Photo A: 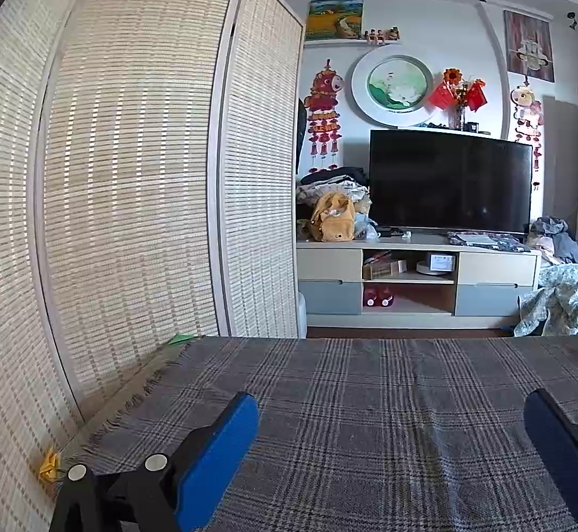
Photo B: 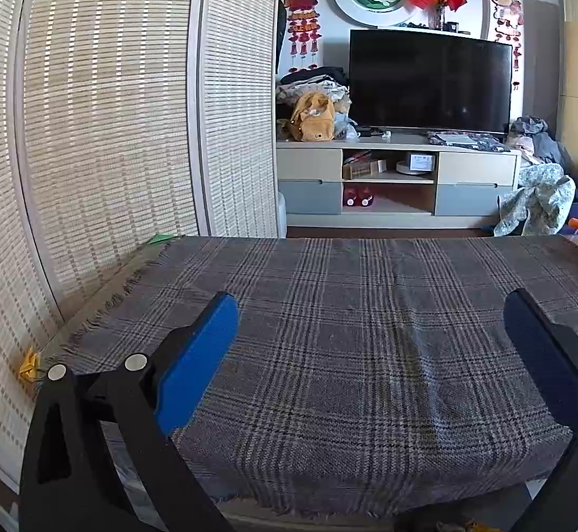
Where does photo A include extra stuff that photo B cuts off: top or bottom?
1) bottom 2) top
2

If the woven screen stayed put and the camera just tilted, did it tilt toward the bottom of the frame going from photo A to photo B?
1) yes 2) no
1

